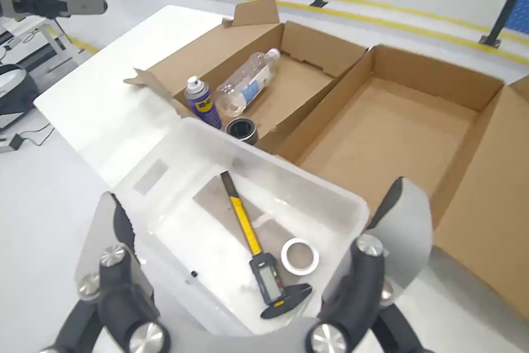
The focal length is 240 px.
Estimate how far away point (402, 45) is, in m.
1.730
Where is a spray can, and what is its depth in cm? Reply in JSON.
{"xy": [197, 91], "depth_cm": 40.6}
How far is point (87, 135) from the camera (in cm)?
57.0
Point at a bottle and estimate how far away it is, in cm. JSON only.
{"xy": [249, 80], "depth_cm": 46.4}
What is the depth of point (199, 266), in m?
0.354
